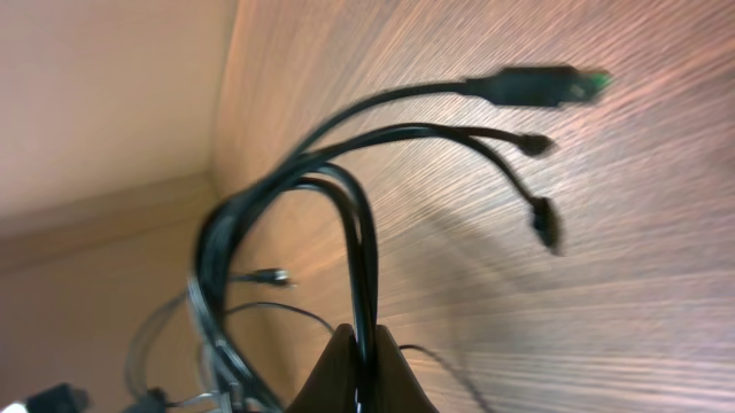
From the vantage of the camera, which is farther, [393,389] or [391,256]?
[391,256]

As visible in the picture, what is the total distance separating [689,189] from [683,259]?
0.04m

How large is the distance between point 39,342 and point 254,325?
431 mm

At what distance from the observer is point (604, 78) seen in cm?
18.6

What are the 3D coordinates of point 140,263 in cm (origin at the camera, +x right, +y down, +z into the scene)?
(-52.6, 13.6, 87.2)

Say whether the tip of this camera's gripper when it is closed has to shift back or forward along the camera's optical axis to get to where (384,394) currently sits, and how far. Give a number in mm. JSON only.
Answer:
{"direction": "back", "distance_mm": 35}

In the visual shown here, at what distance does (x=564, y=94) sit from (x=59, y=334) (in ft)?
3.30

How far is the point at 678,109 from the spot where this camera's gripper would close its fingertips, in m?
0.18

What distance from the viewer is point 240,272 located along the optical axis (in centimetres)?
99.2

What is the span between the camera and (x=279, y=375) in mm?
916

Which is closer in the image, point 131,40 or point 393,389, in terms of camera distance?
point 393,389

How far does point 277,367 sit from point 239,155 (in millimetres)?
539

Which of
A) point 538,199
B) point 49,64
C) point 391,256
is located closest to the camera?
point 538,199

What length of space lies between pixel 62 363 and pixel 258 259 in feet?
1.47

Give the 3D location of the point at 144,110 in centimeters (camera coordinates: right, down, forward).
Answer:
(-39.0, -16.9, 65.7)

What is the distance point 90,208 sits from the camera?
86.5 cm

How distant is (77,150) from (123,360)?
45.7 centimetres

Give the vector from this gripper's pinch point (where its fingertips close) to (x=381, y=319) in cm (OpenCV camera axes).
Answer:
(2.2, 10.3, 35.5)

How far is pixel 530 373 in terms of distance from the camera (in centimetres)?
28.5

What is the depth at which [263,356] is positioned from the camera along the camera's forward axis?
36.04 inches

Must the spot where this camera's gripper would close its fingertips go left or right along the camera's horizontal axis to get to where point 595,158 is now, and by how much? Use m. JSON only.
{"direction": "right", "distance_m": 0.126}

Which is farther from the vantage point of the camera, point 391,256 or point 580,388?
point 391,256

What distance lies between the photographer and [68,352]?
77.5 centimetres

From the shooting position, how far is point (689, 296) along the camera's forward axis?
184mm

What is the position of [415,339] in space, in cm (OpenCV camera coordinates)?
(5.6, 14.5, 40.3)

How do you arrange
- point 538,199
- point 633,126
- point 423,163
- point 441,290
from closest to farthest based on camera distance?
point 633,126 < point 538,199 < point 423,163 < point 441,290

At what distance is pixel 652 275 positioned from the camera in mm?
195
